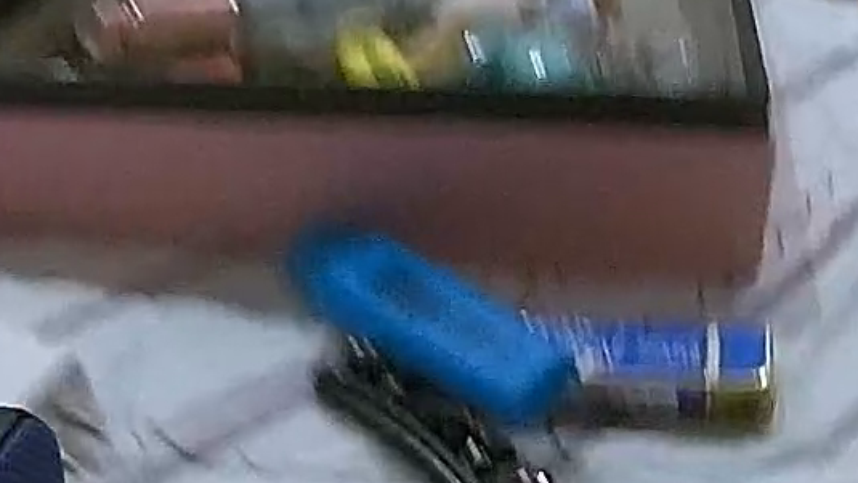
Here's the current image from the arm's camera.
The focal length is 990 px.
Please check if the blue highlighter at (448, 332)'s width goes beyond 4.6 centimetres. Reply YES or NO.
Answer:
NO
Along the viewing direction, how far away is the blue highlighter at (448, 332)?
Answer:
It's roughly 22.3 centimetres from the lens.
